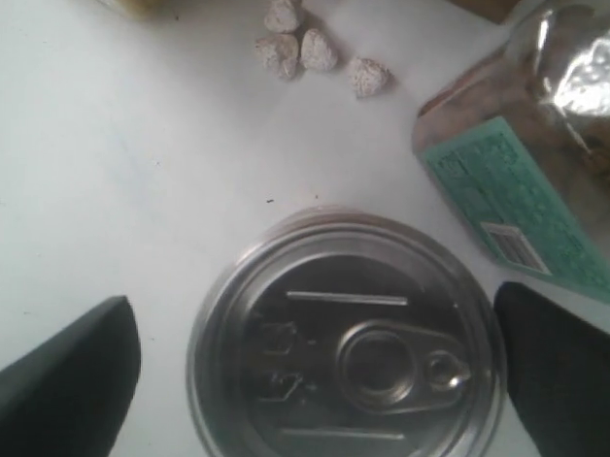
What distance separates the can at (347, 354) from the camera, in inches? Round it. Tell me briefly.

Somewhere near 4 inches.

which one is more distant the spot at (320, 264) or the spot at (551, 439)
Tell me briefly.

The spot at (320, 264) is further away.

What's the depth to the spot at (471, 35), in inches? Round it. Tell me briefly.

Roughly 9 inches from the viewpoint.

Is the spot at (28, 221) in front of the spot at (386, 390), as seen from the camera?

no

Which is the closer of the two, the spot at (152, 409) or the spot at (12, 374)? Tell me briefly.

Should be the spot at (12, 374).

